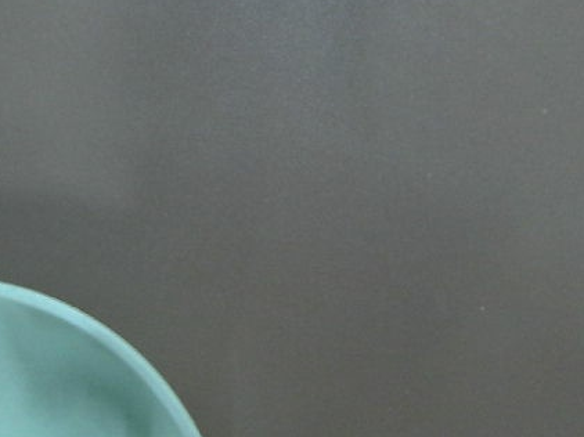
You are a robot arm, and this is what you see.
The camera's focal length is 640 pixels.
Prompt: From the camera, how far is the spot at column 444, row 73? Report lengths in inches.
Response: 8.4 in.

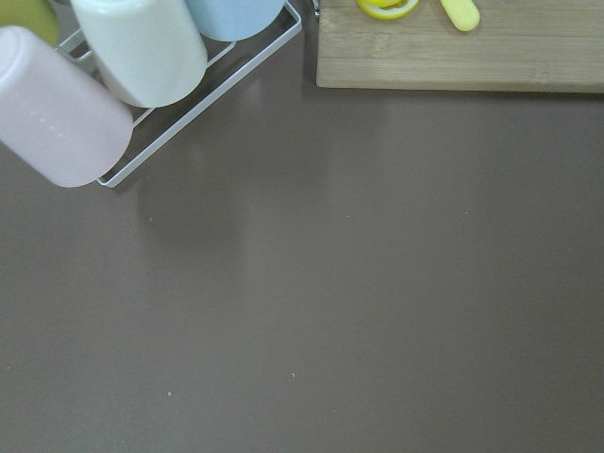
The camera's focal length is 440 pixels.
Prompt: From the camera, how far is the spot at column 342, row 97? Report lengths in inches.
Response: 15.4 in.

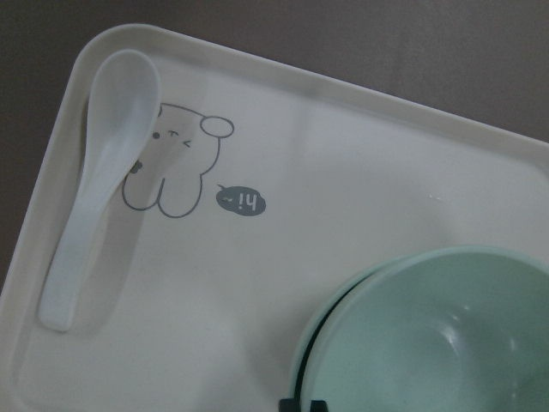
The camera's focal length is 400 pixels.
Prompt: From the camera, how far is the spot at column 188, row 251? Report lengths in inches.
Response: 8.7 in.

